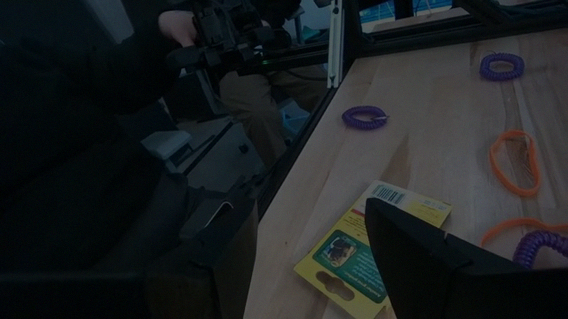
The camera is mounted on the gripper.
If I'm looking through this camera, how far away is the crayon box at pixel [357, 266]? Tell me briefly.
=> Estimated at 210 millimetres.
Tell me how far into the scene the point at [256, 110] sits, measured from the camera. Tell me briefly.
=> Looks like 1171 millimetres.
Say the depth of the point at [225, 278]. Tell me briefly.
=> Depth: 66 millimetres.
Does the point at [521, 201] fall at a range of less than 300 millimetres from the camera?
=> Yep.
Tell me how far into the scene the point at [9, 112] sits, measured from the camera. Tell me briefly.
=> Roughly 394 millimetres.
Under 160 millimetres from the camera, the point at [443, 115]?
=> Nope.
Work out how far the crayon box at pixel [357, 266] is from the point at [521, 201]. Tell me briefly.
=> ~138 millimetres
